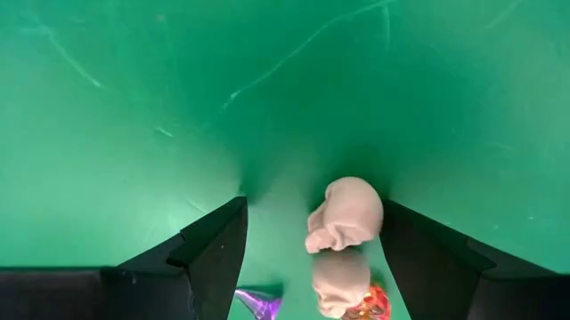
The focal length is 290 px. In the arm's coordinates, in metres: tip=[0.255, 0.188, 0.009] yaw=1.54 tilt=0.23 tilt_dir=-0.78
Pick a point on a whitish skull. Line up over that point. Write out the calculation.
Whitish skull: at (347, 213)
Spot straight below the gripper: (315, 210)
Error right in the picture ≈ 0.011 m
Error up in the picture ≈ 0.012 m
Picture right, in the arm's axes = (cos(yaw), sin(yaw)) = (cos(1.54), sin(1.54)) = (0.031, 1.000)
Picture up, in the arm's axes = (-sin(yaw), cos(yaw)) = (-1.000, 0.031)
Move = error right × picture right + error up × picture up = 0.011 × (0.031, 1.000) + 0.012 × (-1.000, 0.031) = (-0.012, 0.011) m
Goal = tip + move = (0.255, 0.188) + (-0.012, 0.011) = (0.243, 0.199) m
Length of the move = √((-0.012)² + 0.011²) = 0.016 m
Lined up already (within 0.02 m)? 0.016 < 0.02, so yes
